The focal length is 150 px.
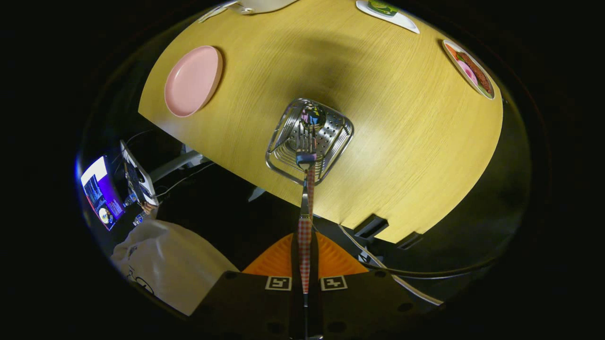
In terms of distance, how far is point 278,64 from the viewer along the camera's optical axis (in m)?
0.193

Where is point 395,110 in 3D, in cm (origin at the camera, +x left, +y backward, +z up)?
(-14.7, -20.3, 12.4)

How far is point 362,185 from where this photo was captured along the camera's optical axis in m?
0.297

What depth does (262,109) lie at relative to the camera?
246mm

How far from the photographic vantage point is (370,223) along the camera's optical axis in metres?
0.334

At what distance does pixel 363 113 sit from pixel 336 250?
0.226 metres

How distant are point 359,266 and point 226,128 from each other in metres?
0.336

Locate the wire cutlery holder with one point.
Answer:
(309,140)

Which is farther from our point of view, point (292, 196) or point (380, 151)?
point (292, 196)

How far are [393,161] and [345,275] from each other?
0.250 metres

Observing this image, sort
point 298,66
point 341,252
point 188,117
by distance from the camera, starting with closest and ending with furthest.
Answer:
1. point 341,252
2. point 298,66
3. point 188,117

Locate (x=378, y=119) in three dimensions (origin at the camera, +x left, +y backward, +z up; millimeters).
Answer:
(-119, -219, 107)

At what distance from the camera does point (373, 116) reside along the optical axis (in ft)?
0.718

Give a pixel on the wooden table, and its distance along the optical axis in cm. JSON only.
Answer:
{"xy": [387, 132], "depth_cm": 22.8}

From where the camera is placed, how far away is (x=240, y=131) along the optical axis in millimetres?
279

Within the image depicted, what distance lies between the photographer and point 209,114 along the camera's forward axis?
0.869 feet

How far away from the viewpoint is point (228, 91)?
9.10 inches

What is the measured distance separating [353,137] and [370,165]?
0.224 ft

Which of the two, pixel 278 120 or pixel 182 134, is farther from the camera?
pixel 182 134
